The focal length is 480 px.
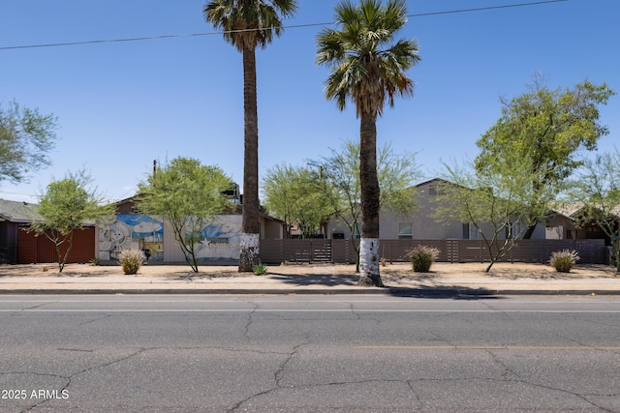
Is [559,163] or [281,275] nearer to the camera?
[281,275]

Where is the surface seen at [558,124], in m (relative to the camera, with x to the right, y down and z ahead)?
(14.78, -4.90, 28.67)

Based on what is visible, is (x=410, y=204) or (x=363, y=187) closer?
(x=363, y=187)

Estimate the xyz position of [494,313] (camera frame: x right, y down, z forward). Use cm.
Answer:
(389, 227, 1017)

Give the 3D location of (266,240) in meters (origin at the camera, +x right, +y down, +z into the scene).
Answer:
(-2.25, 1.77, 25.19)

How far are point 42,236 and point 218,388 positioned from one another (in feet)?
88.5

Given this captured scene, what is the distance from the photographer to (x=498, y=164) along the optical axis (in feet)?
68.3

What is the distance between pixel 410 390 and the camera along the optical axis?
5.17 metres

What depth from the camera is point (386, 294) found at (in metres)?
14.2

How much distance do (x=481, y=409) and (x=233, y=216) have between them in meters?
21.2

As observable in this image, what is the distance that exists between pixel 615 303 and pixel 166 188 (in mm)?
15826

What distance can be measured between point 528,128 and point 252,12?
1764cm

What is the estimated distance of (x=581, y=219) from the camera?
24094 mm

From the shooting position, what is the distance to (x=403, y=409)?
4.61 metres

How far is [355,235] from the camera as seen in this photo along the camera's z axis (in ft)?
102

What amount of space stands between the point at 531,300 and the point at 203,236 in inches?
655

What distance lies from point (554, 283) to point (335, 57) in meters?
10.8

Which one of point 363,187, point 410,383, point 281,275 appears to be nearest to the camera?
point 410,383

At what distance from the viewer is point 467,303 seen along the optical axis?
12062mm

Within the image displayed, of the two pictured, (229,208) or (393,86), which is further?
(229,208)

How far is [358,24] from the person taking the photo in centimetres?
1611

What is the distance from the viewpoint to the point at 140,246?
82.8 feet

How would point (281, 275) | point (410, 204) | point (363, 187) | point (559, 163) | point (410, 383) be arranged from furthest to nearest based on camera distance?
point (559, 163)
point (410, 204)
point (281, 275)
point (363, 187)
point (410, 383)
